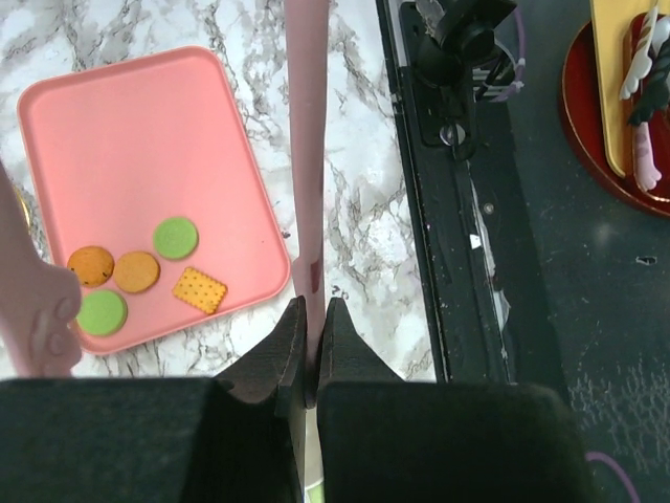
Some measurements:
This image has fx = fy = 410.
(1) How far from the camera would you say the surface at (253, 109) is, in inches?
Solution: Roughly 18.6 in from the viewpoint.
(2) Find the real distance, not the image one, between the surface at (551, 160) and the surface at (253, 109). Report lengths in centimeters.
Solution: I'd say 35.9 cm.
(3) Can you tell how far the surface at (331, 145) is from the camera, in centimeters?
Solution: Maybe 47.2 cm.
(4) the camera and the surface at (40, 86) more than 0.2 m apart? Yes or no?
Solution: yes
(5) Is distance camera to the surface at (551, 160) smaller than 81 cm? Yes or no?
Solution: yes
